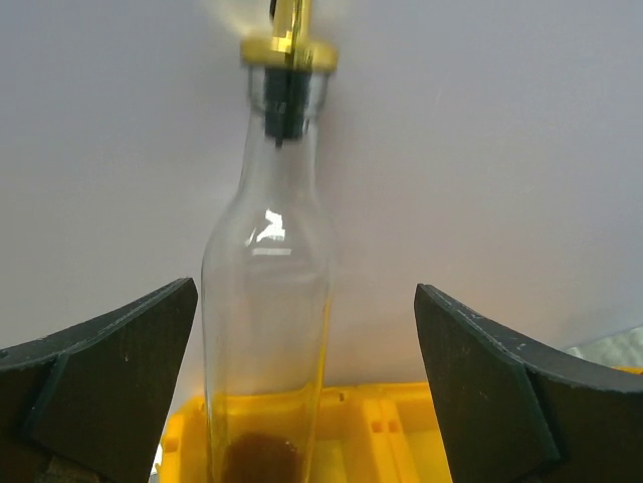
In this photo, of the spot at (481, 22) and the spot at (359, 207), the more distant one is the spot at (359, 207).
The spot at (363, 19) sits 14.4 cm from the camera.
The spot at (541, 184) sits 23.6 cm from the camera.
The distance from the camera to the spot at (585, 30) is 17.5 cm.
